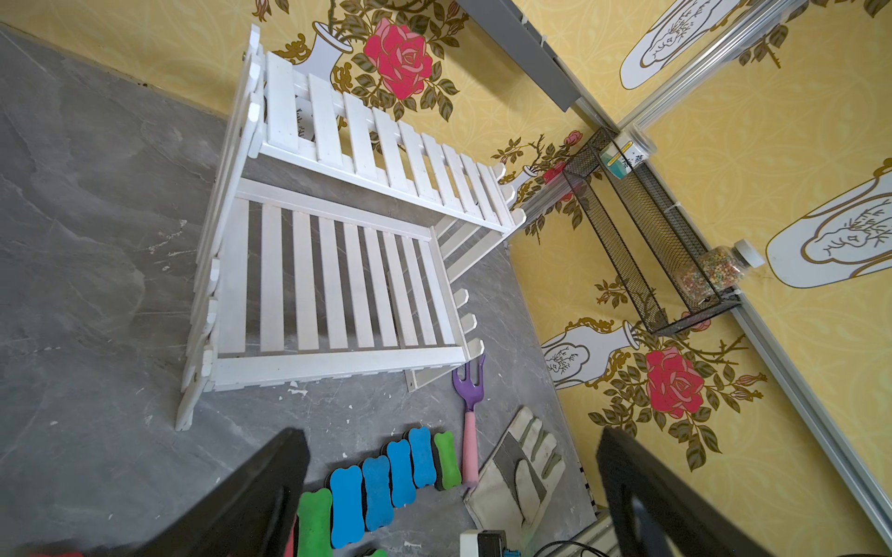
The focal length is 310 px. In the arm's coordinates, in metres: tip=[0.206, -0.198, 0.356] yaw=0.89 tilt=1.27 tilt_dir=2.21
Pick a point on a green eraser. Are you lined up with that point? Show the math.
Green eraser: pixel (444, 439)
Where the gripper would land if lowered straight down: (222, 523)
Error right in the picture ≈ 0.259 m
Error up in the picture ≈ 0.107 m
Picture right, in the arm's axes = (cos(yaw), sin(yaw)) = (cos(0.89), sin(0.89)) = (0.629, 0.777)
Picture up, in the arm's axes = (-sin(yaw), cos(yaw)) = (-0.777, 0.629)
Move = error right · picture right + error up · picture up = 0.259 · (0.629, 0.777) + 0.107 · (-0.777, 0.629) = (0.080, 0.269) m
Goal = tip + move = (0.206, -0.198) + (0.080, 0.269) = (0.286, 0.071) m
Distance to move = √(0.080² + 0.269²) = 0.281 m
Lined up (within 0.02 m)? 0.281 ≥ 0.02, so no
